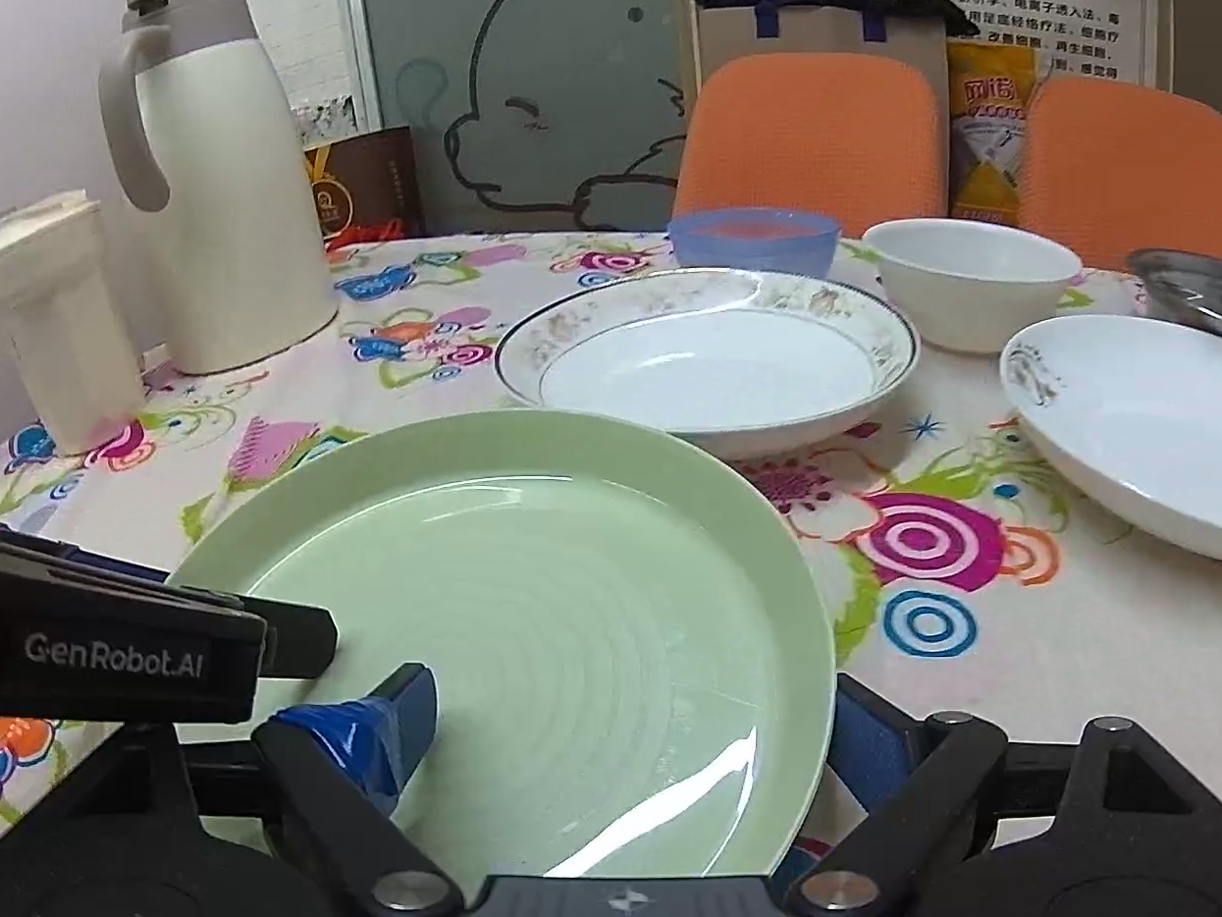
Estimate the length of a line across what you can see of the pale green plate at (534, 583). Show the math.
Actual size: about 9.4 cm
Edges: (426, 761), (734, 473)
Apparent size = sqrt((734 - 426)^2 + (761 - 473)^2) = 422 px
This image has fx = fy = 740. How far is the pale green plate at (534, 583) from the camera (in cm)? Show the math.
Depth = focal length * actual size / apparent size = 740 * 9.4 / 422 = 16.5 cm
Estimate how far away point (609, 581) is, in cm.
17.0
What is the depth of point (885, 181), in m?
0.806
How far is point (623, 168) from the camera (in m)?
1.488
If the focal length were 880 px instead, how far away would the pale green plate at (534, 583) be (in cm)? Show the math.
Depth = focal length * actual size / apparent size = 880 * 9.4 / 422 = 19.6 cm
